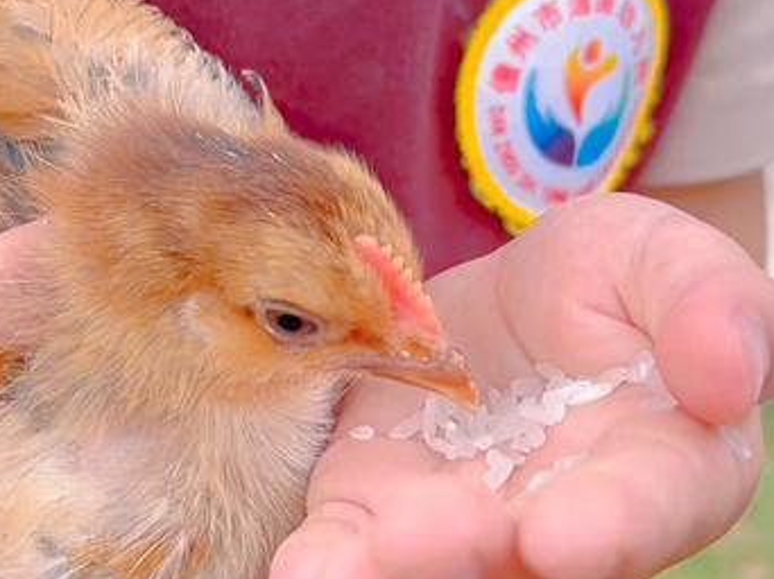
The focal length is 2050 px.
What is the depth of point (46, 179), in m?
0.29
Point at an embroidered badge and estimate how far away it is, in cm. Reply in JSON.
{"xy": [562, 82], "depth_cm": 35.3}
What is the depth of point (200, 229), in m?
0.28
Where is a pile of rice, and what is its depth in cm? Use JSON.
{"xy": [528, 417], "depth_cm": 27.5}
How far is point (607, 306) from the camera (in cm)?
27.0
